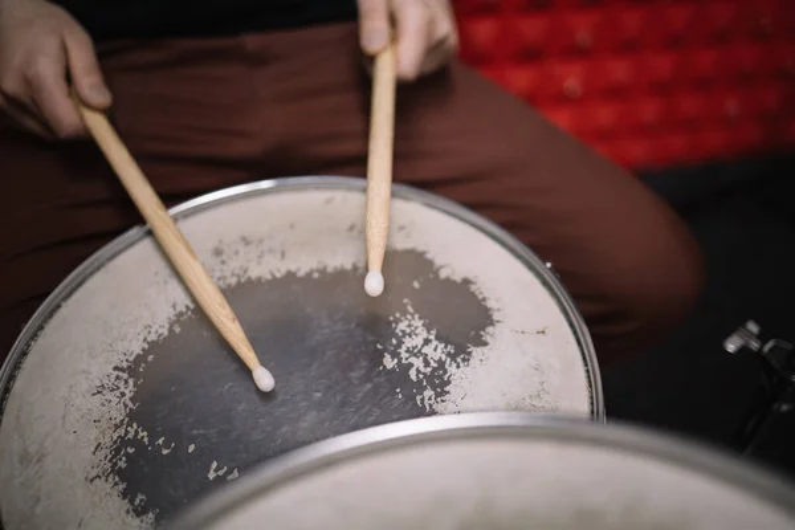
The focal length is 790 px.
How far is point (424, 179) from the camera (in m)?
0.612
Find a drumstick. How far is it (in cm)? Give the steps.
Position in the image: (175, 244)
Opposite edges: (80, 104), (270, 390)
Size in pixels = √((270 - 80)² + (390 - 104)²) = 343 px
Physical size ≈ 21.0 cm
Depth = focal length × physical size / size in pixels = 790 × 21.0 / 343 = 48.4 cm
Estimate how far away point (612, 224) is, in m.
0.600
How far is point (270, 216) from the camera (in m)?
0.520
